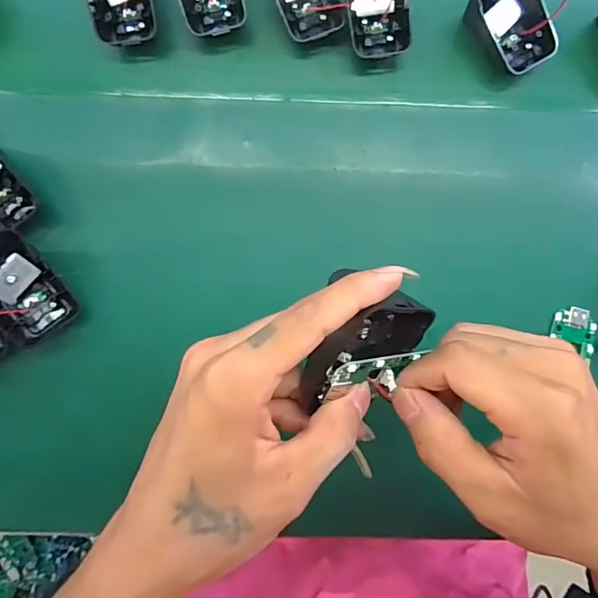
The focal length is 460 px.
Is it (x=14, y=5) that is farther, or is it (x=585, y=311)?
(x=14, y=5)

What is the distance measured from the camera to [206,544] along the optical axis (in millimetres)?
181

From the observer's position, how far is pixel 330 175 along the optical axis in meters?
0.317

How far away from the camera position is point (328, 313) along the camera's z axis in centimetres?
18.0

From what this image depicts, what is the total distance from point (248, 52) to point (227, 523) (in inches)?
12.18

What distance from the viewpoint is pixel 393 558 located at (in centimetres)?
38.7

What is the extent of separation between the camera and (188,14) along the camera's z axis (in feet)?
1.005

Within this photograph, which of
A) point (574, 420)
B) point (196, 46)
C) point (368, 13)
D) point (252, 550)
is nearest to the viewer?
point (574, 420)

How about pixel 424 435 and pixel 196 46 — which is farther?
pixel 196 46

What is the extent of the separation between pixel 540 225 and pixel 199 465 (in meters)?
0.270

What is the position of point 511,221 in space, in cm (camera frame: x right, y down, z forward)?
(15.1, -5.6, 31.1)

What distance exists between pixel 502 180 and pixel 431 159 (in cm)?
5.3

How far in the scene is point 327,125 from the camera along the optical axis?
1.045 ft

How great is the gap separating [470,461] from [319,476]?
62 millimetres

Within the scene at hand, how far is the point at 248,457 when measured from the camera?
18.6cm

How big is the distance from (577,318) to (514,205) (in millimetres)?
88

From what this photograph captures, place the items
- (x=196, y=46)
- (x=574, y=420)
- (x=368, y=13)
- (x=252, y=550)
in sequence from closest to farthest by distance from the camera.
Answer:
1. (x=574, y=420)
2. (x=252, y=550)
3. (x=368, y=13)
4. (x=196, y=46)

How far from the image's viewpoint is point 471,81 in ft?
1.066

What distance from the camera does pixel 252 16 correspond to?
1.099ft

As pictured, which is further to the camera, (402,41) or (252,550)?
(402,41)

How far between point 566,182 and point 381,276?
217mm

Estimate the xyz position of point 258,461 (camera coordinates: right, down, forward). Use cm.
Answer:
(-1.5, 6.1, 18.8)

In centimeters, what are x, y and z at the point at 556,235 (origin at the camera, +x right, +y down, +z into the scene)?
(18.3, -4.6, 31.0)
